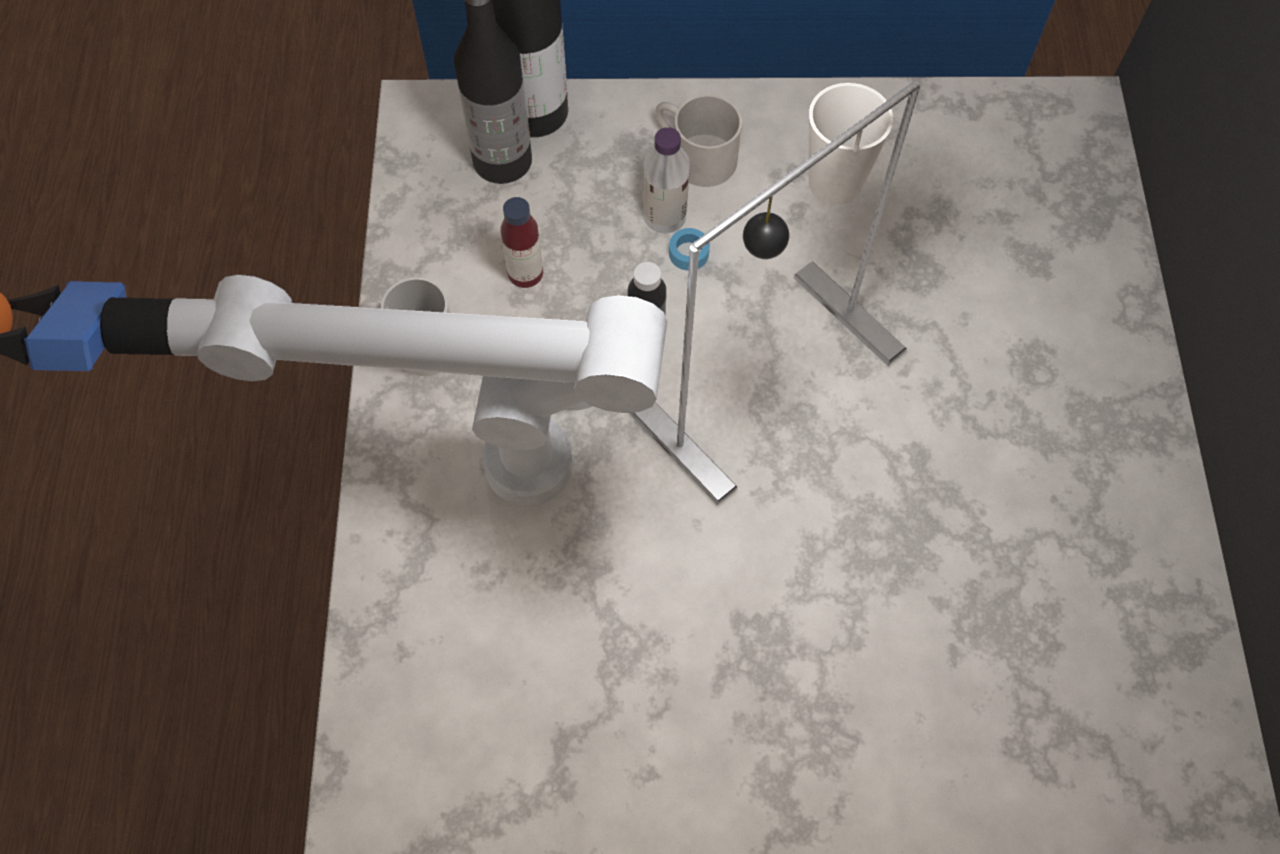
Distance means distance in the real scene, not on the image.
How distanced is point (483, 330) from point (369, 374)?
13.51 inches

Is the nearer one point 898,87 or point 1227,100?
point 1227,100

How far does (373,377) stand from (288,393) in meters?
0.98

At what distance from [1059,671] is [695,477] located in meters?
0.44

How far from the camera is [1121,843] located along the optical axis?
1267 millimetres

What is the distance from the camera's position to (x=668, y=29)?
2.04 m

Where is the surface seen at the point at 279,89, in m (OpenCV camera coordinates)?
(-0.767, -0.718, 2.714)

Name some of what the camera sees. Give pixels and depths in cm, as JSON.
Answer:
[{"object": "bottle", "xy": [521, 244], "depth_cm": 145.9}, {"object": "ball", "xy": [766, 236], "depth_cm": 114.8}]

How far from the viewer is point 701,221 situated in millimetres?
1586

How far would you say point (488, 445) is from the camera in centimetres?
141.4

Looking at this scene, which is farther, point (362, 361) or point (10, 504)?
point (10, 504)

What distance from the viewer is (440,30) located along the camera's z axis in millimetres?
2043

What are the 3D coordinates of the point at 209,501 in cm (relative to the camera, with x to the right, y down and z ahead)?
(-77.8, 13.5, 230.6)

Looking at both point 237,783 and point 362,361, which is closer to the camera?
point 362,361

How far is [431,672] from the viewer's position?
4.394ft

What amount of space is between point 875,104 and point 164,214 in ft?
5.95

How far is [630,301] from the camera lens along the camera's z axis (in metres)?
1.16

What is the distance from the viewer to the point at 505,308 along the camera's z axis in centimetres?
153.1
